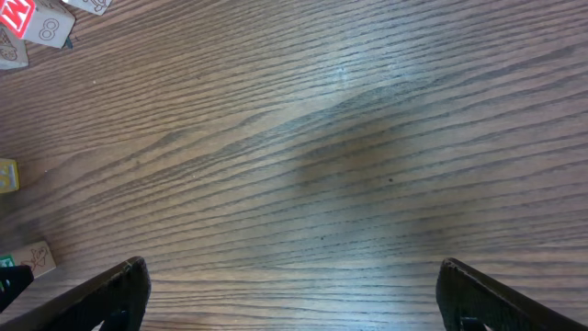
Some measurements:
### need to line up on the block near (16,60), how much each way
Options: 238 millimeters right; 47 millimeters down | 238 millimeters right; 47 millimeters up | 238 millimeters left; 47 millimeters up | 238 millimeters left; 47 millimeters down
238 millimeters left; 47 millimeters up

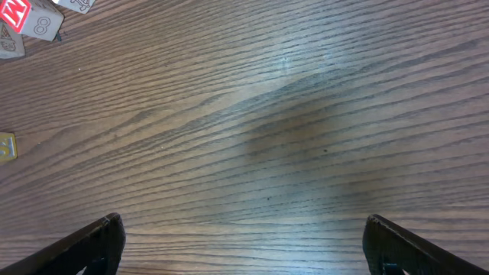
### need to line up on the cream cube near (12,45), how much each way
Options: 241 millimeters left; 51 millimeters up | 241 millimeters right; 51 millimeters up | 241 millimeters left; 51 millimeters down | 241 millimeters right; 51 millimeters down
241 millimeters left; 51 millimeters up

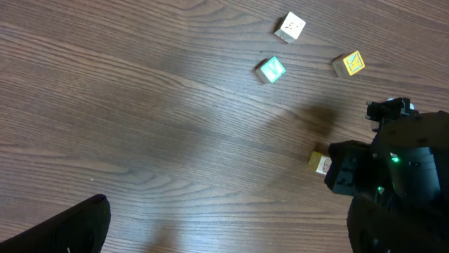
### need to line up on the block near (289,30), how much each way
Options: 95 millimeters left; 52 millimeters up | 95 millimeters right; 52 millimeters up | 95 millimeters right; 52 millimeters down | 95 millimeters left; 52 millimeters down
95 millimeters right; 52 millimeters up

